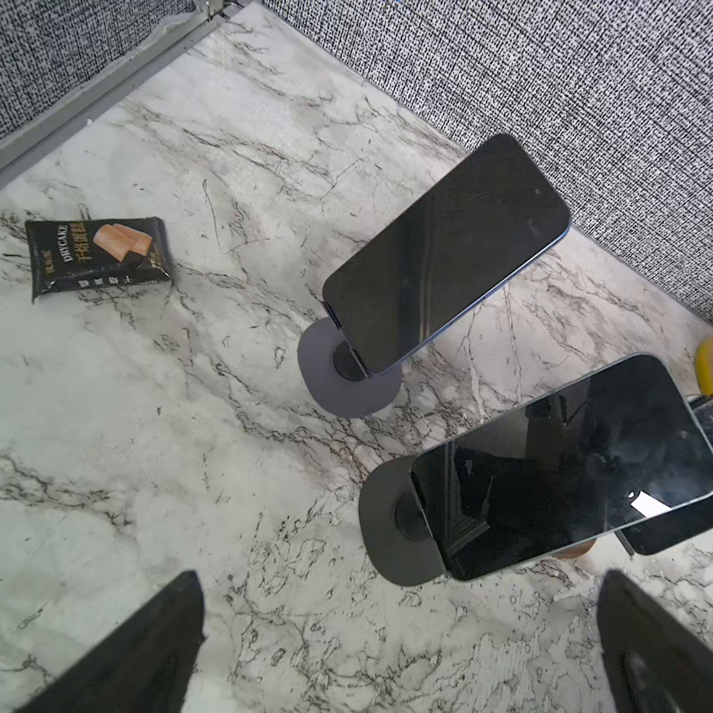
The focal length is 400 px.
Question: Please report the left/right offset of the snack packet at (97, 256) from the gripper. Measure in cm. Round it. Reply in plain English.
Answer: Just about 19 cm to the left.

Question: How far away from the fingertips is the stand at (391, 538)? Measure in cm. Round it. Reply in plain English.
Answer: It measures 19 cm.

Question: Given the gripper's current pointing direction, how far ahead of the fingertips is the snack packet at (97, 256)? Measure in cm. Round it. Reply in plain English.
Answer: It's 19 cm.

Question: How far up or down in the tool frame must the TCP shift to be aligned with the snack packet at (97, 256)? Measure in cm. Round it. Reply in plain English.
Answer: Shift 3 cm up.

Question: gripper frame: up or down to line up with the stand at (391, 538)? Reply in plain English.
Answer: It's down in the gripper's frame.

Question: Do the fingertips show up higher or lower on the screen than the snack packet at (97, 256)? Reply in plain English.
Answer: The fingertips are lower in the photo.

